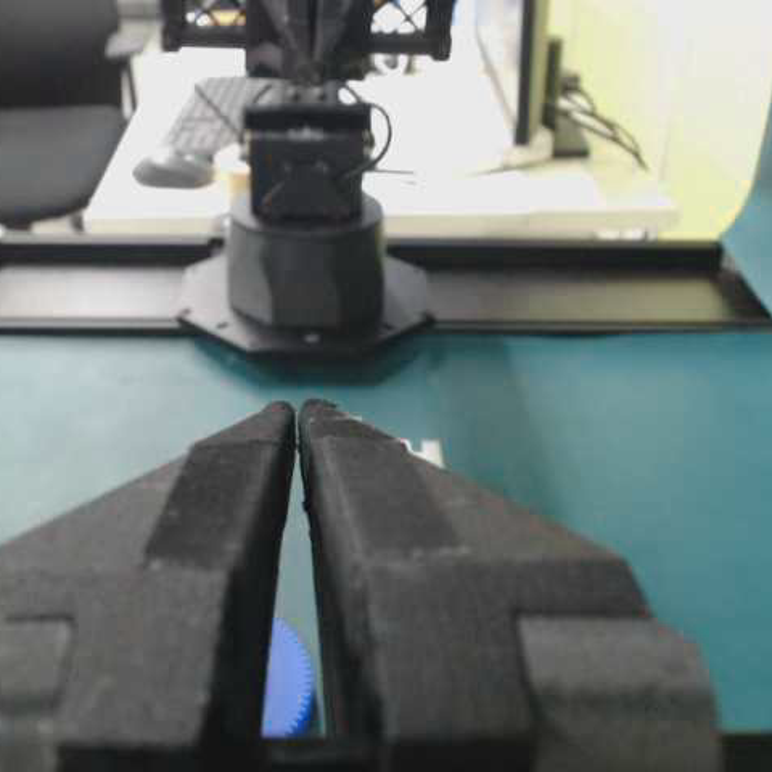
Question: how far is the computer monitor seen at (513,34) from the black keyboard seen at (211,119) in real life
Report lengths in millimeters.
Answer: around 373 mm

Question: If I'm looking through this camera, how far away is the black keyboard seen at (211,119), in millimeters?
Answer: around 1285 mm

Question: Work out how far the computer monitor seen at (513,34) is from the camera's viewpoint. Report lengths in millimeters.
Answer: around 1186 mm

